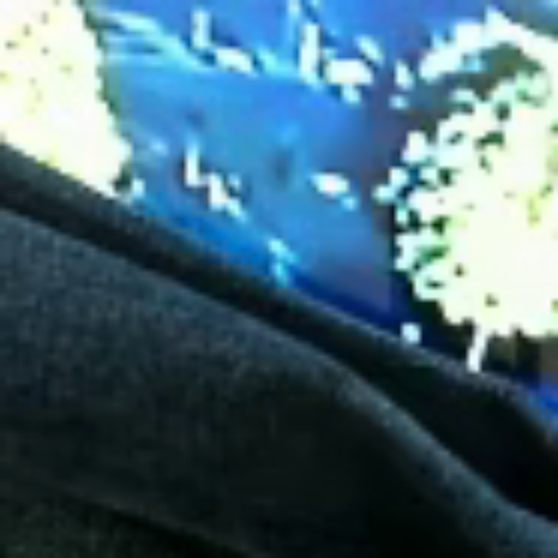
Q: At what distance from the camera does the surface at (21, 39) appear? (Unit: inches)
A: Roughly 7.0 in.
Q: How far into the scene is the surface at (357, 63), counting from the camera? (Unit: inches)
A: Looks like 6.9 in.
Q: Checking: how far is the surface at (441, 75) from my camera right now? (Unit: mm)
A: 176 mm, roughly.
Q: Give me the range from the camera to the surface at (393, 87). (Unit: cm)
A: 17.6 cm, roughly.
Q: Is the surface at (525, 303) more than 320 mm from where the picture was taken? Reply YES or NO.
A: NO.
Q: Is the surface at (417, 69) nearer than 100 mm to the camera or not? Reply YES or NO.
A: NO.
